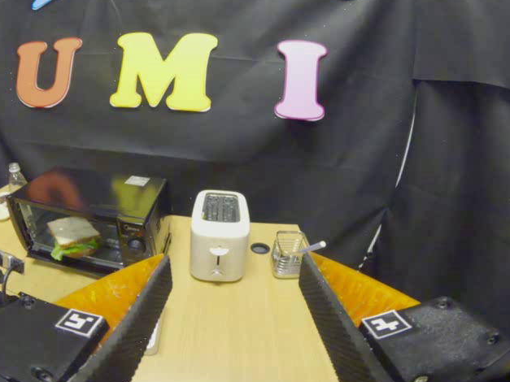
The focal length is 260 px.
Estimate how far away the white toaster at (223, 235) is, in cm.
52.9
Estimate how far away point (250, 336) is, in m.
0.376
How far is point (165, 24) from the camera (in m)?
0.775
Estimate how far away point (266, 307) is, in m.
0.458
